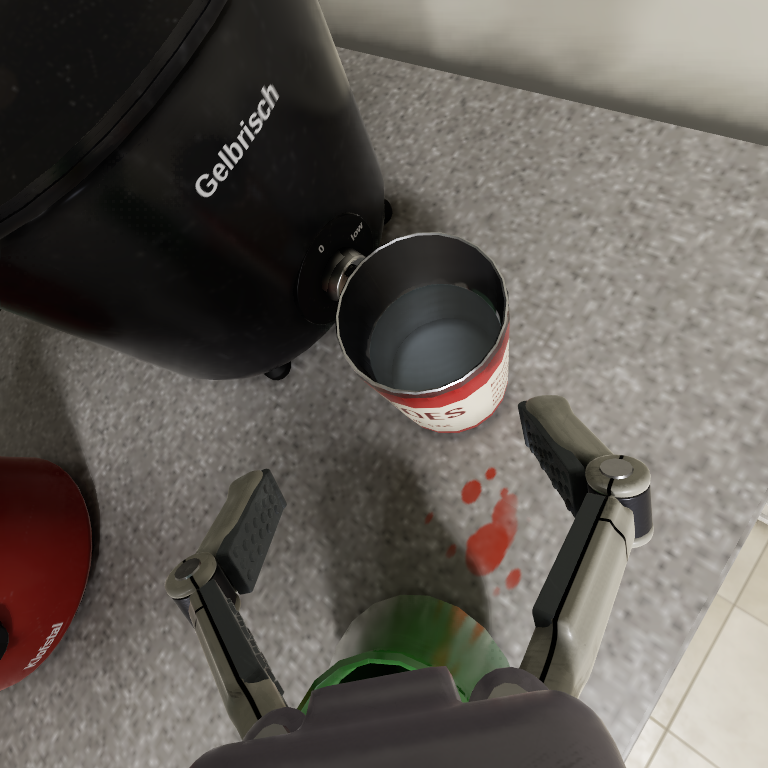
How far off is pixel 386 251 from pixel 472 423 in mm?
113

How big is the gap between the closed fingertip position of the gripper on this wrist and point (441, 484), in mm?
140

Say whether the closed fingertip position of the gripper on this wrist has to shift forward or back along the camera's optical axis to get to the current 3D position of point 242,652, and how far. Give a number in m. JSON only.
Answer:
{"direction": "back", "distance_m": 0.053}

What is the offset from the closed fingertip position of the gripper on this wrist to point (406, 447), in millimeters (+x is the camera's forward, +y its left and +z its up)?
(143, -11, -17)

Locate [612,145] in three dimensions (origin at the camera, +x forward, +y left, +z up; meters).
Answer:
(0.284, -0.159, 0.166)

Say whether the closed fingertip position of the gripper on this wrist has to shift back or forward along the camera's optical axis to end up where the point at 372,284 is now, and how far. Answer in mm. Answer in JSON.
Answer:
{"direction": "forward", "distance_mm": 74}

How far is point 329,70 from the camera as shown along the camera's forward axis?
0.198 meters

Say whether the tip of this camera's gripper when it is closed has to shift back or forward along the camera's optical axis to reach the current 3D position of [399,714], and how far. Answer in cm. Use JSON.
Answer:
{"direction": "back", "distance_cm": 7.6}

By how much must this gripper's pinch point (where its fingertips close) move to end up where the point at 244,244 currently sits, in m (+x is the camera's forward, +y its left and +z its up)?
(0.064, 0.069, 0.090)

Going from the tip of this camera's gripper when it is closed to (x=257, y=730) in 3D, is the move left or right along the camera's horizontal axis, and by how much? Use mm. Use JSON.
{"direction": "left", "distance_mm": 22}

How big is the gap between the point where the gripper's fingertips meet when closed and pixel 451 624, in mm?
109

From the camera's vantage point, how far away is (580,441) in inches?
3.83

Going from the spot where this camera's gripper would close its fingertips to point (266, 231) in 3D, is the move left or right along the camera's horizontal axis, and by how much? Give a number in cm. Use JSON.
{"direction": "left", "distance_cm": 6.0}

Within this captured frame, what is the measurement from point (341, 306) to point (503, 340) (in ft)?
0.237

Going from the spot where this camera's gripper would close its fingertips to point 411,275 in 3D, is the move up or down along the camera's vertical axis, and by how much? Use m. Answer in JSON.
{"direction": "up", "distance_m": 0.081}

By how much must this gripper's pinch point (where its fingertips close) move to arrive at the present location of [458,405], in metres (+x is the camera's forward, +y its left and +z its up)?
(0.063, -0.031, 0.015)

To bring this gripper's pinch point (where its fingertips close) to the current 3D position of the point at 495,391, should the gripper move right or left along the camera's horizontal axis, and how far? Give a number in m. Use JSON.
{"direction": "right", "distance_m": 0.055}

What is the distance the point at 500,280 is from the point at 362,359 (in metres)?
0.077

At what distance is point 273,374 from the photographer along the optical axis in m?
0.303

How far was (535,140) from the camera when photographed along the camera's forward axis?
0.991 ft
